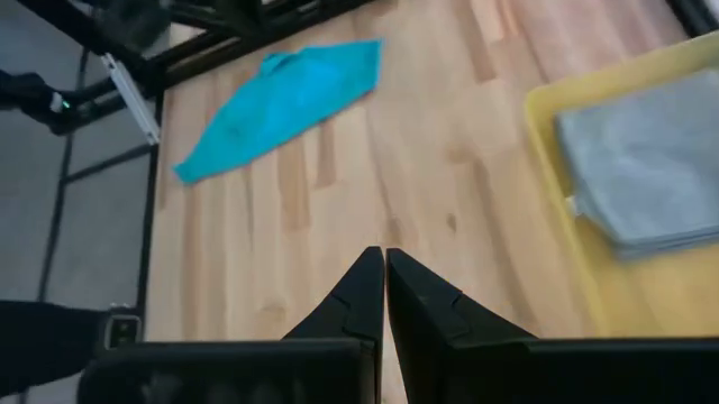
Q: Range to the spot at pixel (685, 120)?
A: ~0.334m
Q: Distance of the bin floor located at (646, 294) from the lens?
A: ~0.322m
Q: Report the depth value at the spot at pixel (546, 49).
A: ~0.429m
Q: does the camera sit more than 0.2m from the spot at pixel (494, 268)
A: yes
